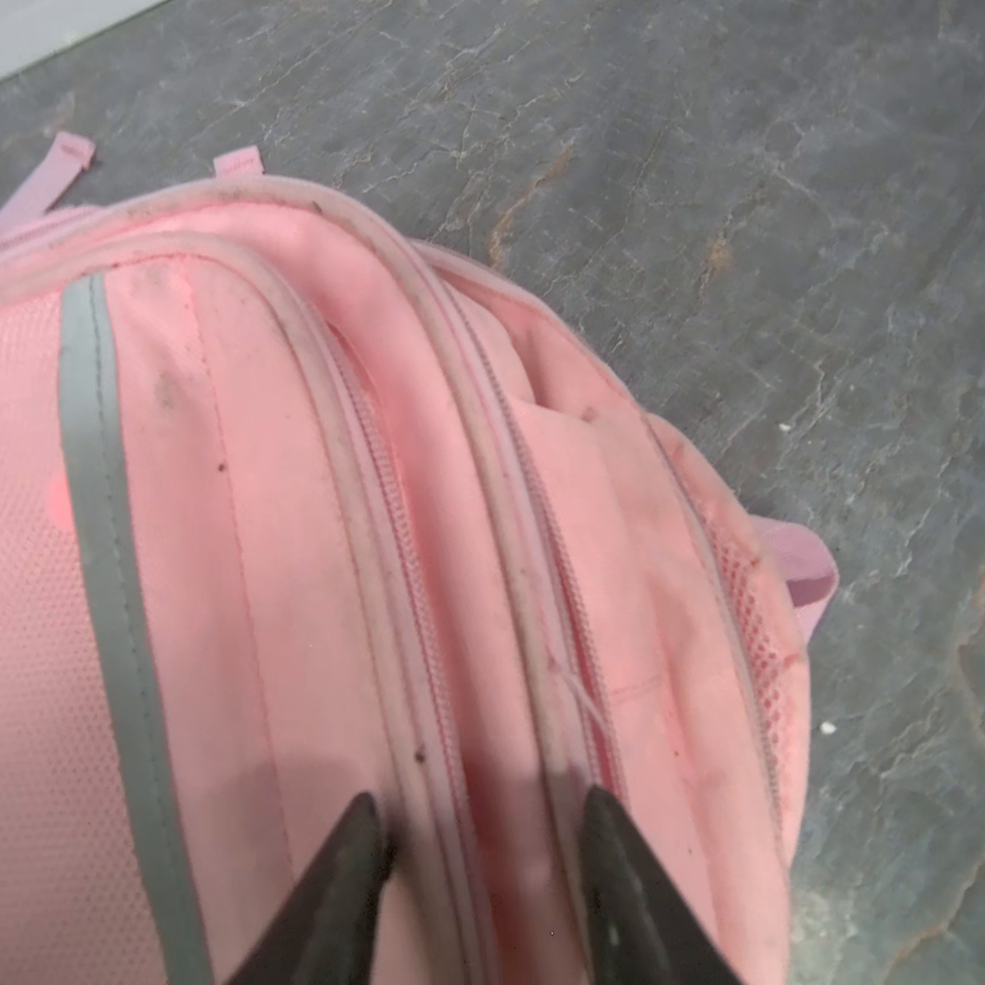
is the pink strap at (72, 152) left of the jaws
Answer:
Yes
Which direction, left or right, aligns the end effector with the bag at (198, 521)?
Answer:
Left
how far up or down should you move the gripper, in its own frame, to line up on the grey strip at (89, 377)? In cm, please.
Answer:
5.8 centimetres up
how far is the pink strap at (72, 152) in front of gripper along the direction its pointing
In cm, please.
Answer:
32.0 centimetres
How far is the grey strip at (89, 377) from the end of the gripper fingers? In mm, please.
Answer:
112 millimetres
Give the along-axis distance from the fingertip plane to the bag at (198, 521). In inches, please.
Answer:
1.2 inches
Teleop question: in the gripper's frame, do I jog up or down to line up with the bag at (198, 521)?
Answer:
Up
